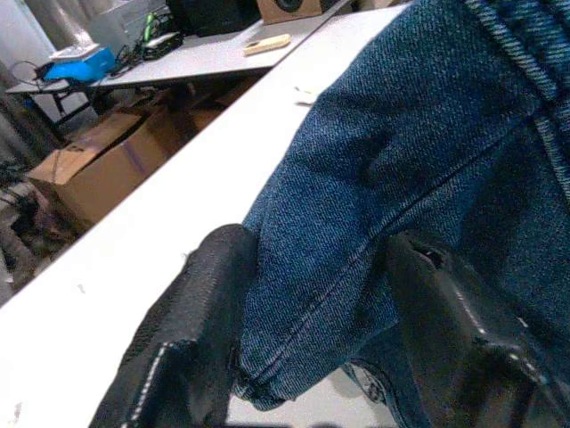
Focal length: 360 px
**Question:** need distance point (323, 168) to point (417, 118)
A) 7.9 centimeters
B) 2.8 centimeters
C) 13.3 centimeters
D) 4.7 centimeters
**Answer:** B

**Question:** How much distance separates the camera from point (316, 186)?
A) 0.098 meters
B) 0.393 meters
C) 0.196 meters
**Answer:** A

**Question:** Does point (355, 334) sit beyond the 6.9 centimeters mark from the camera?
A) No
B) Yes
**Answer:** B

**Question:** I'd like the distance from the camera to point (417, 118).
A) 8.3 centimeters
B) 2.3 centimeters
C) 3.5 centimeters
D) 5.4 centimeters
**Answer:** A

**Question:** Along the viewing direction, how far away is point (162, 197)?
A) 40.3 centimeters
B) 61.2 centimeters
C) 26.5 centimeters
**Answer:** B

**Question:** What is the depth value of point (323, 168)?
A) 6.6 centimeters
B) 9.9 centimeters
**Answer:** B

